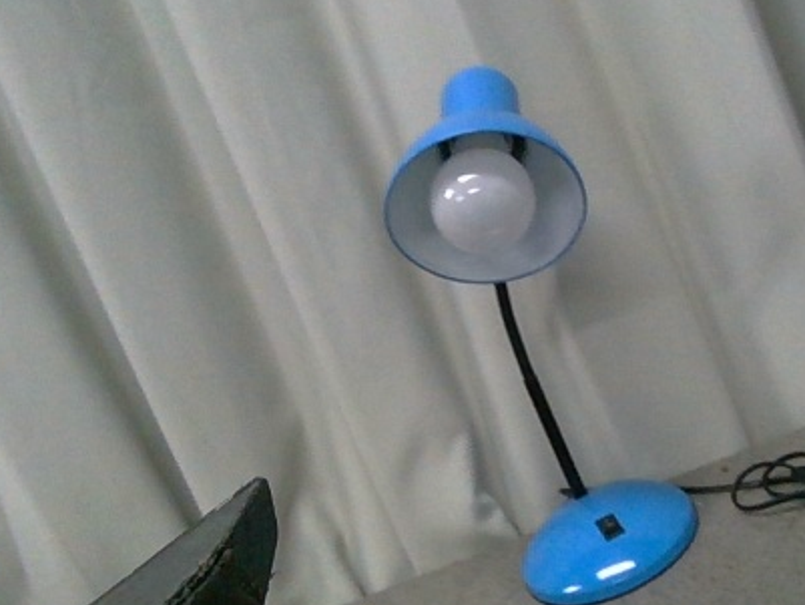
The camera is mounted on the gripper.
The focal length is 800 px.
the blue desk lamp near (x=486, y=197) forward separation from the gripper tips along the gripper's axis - 33.7 centimetres
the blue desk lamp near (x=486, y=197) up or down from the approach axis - down
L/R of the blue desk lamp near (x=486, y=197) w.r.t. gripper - left
